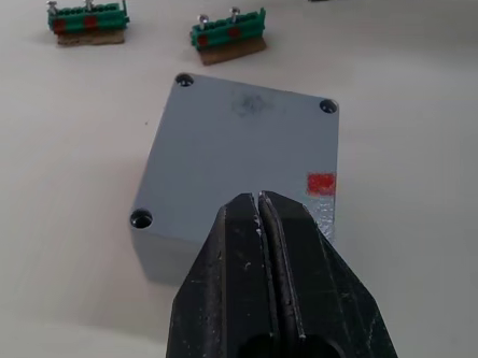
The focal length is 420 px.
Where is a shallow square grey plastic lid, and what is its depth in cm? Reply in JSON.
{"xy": [232, 138], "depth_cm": 16.2}
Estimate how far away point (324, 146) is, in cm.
16.3
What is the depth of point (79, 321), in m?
0.17
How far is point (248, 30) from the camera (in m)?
0.26
